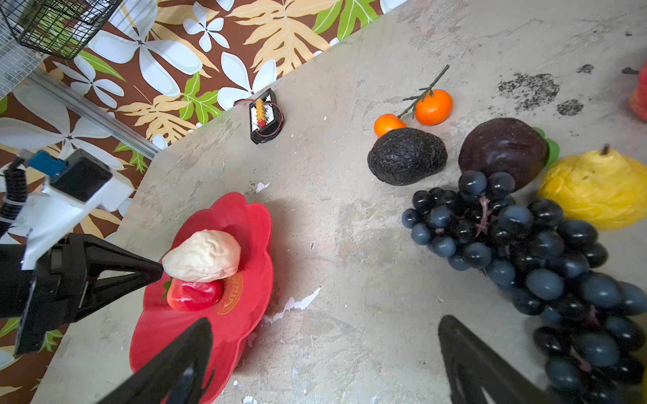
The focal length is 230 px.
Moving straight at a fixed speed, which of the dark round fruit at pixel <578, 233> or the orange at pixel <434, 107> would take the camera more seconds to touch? the orange
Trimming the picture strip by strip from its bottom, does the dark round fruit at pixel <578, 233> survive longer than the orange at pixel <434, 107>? no
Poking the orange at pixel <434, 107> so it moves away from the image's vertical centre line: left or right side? left
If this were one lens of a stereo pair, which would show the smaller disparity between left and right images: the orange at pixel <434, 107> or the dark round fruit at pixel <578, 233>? the orange
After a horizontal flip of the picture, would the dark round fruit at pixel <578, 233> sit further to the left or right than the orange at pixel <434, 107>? left
